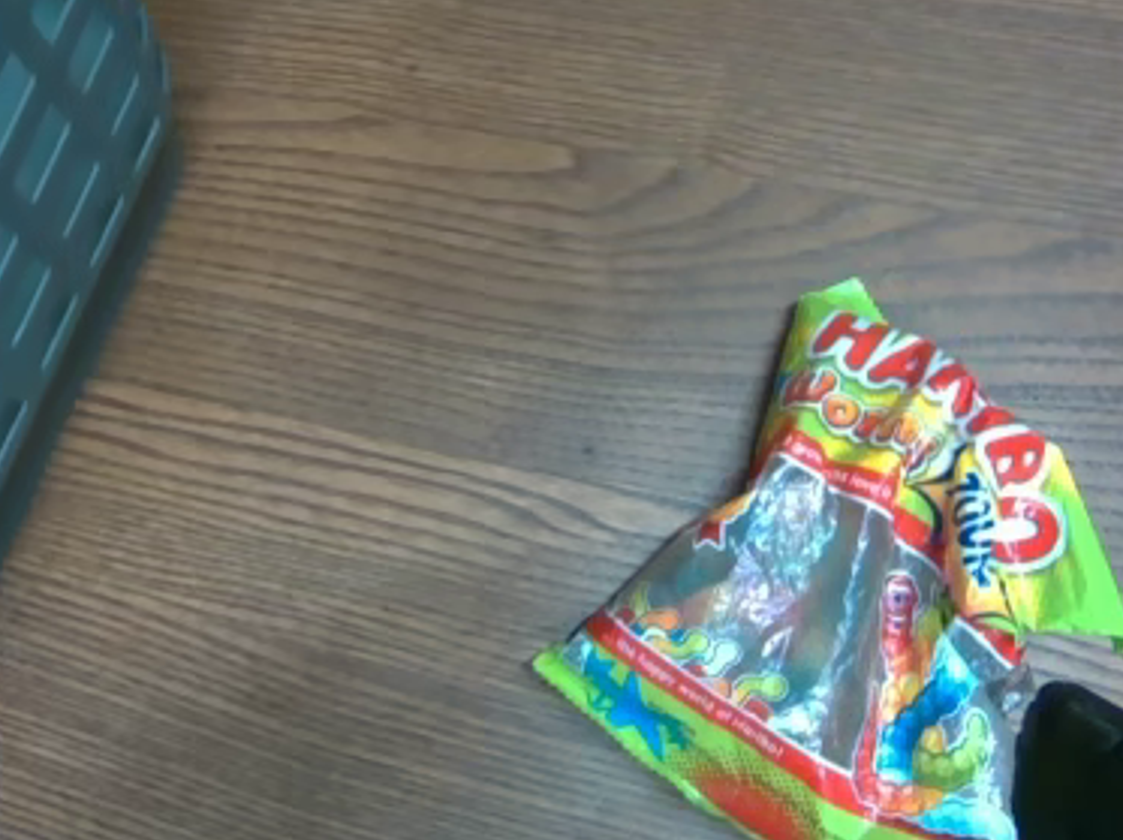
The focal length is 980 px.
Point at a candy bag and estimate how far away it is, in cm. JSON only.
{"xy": [796, 663], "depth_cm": 26.7}
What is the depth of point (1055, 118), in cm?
34.8
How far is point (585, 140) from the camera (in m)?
0.363
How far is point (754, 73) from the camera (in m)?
0.365
